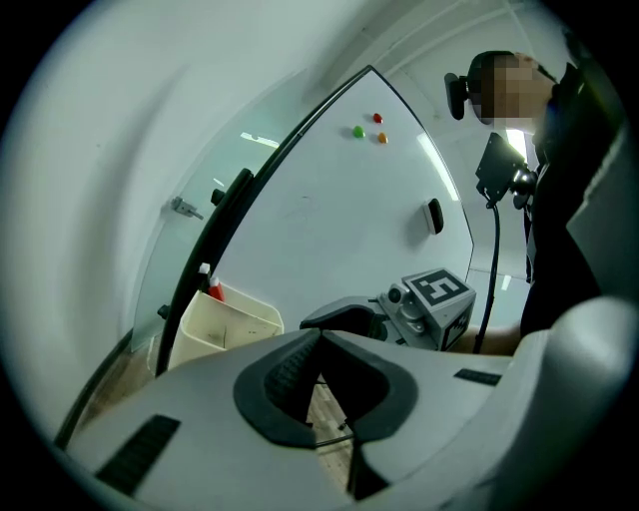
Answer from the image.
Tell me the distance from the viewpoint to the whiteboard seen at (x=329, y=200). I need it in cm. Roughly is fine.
26 cm.

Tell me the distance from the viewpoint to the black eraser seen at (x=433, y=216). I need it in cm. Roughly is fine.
38 cm.

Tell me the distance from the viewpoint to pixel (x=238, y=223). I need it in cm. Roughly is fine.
20 cm.

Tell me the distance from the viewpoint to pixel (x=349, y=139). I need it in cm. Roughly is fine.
26 cm.

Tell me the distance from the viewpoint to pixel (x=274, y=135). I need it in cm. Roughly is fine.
97 cm.

